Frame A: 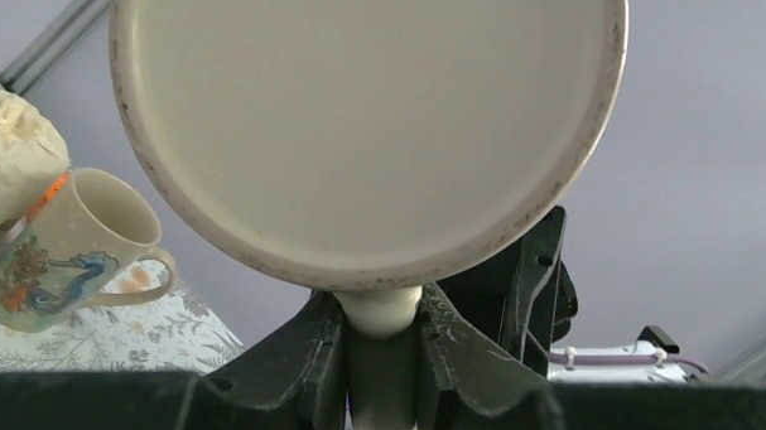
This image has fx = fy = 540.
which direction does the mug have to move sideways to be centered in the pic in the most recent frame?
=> right
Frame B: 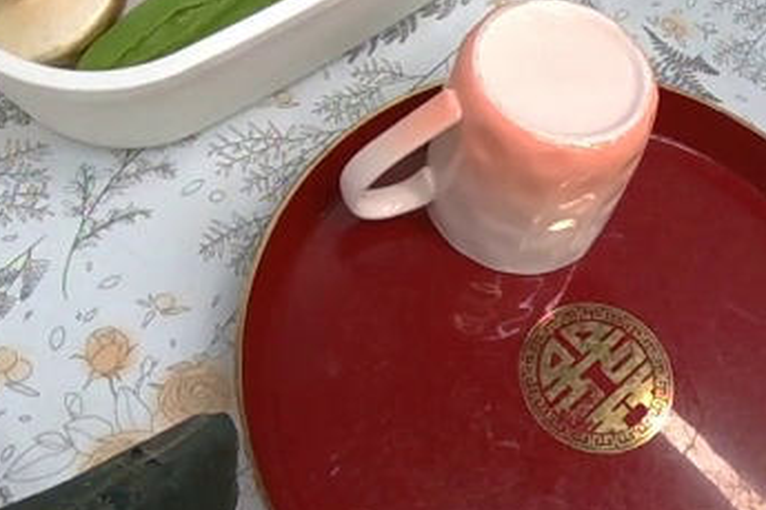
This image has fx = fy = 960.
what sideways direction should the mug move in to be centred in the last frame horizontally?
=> left
